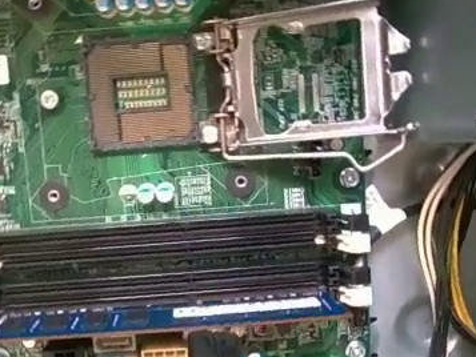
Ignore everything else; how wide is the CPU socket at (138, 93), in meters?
0.040 m.

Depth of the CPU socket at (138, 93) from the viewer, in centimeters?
20.5 cm.

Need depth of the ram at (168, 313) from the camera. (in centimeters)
19.8 cm.

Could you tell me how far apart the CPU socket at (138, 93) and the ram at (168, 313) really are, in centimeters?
8.5 cm.

